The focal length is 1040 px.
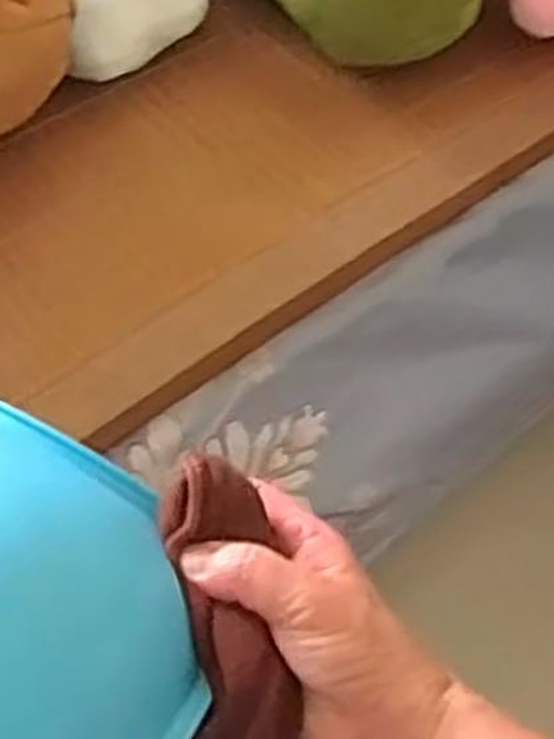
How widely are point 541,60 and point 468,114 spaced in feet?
0.28

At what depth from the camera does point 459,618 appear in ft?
5.03

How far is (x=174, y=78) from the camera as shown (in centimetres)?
75.6

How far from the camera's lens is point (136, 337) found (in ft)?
2.12

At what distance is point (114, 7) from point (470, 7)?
0.25 meters

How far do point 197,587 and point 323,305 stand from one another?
1.019 ft

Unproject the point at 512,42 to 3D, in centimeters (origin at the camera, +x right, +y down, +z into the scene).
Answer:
(16.9, -23.8, 78.2)

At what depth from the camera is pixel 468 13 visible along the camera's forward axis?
763 mm

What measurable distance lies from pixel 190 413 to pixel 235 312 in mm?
80

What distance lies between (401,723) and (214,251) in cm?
36.9

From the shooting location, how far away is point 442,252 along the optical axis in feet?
2.35

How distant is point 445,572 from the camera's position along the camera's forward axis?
5.024 feet

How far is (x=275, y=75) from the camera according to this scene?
2.518 ft

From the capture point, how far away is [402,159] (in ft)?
2.41

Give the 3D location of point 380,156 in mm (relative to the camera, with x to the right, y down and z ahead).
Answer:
(70, -149, 737)

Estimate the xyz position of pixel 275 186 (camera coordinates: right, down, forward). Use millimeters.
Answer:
(-3, -127, 725)

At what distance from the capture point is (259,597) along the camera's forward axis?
414 millimetres
